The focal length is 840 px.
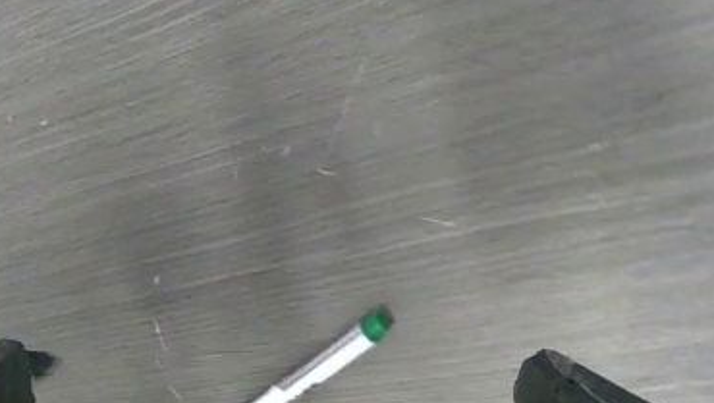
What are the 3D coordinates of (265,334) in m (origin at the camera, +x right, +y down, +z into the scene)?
(-0.038, 0.055, 0.342)

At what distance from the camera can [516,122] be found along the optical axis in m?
0.295

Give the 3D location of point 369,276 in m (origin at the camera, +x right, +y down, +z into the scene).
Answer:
(0.004, 0.029, 0.322)

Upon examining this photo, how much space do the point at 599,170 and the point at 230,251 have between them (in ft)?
0.487

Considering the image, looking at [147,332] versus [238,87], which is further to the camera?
[147,332]

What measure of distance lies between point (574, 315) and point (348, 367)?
3.55 inches

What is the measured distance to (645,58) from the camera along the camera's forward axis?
0.277 meters

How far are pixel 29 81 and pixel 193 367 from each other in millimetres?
151

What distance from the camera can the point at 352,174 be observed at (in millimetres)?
320

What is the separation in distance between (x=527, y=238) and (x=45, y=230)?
22.4 cm

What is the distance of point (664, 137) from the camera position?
277 millimetres

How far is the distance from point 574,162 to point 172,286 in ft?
0.574

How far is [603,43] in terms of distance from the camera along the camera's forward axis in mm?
282

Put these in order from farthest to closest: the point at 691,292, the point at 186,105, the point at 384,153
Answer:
the point at 186,105
the point at 384,153
the point at 691,292

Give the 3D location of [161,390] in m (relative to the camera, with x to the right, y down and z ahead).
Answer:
(-0.089, 0.085, 0.366)

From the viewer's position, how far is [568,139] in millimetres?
289

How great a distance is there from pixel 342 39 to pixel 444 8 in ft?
0.131

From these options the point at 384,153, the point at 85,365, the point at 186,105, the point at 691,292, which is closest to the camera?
the point at 691,292

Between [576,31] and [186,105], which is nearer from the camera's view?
[576,31]

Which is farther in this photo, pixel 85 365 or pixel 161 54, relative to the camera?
pixel 85 365

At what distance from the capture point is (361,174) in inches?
12.54

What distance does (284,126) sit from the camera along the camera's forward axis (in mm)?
329

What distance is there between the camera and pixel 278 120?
330 millimetres
